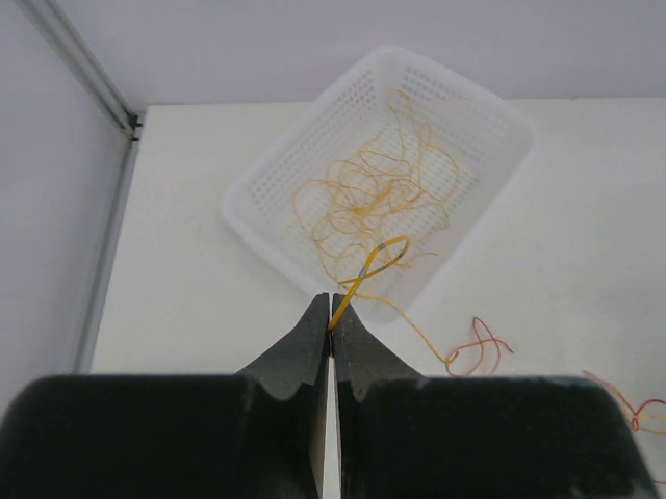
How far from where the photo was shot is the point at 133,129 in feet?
2.317

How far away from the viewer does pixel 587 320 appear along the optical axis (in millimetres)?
507

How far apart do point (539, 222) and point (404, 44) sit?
31.1 centimetres

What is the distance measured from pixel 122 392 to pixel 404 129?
637 mm

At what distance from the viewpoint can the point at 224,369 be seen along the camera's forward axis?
0.514 m

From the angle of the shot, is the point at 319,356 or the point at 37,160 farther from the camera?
the point at 37,160

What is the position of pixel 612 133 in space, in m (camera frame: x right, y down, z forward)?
(0.452, -0.195, 0.608)

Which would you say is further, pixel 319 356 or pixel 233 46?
pixel 233 46

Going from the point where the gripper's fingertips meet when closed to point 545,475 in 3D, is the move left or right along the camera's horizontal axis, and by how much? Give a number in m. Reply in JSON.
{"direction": "right", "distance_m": 0.018}

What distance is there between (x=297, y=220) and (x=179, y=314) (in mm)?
201

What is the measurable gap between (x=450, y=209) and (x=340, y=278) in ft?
0.606

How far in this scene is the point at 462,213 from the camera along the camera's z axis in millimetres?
565

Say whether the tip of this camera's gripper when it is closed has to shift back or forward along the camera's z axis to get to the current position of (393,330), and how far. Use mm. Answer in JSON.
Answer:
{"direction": "forward", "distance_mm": 368}

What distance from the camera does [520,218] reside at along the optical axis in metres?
0.564

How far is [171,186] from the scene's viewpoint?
24.48 inches

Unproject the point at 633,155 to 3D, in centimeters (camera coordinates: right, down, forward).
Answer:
(47.2, -15.7, 59.2)

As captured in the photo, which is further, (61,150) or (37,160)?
(61,150)

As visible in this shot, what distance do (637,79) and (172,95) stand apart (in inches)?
28.58

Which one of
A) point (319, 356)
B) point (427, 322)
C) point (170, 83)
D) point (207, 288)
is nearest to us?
point (319, 356)

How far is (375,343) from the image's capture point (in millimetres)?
97

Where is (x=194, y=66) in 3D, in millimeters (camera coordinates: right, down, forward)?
(-186, -288, 603)

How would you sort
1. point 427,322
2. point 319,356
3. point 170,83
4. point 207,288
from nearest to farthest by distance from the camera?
1. point 319,356
2. point 427,322
3. point 207,288
4. point 170,83

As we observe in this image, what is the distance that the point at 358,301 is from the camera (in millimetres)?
533

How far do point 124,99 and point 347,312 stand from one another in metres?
0.698

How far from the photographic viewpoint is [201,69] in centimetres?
60.7

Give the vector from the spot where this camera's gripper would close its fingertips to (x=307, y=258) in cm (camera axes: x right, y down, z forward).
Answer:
(-1.6, -1.9, 40.5)

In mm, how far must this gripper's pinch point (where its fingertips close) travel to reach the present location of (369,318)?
385
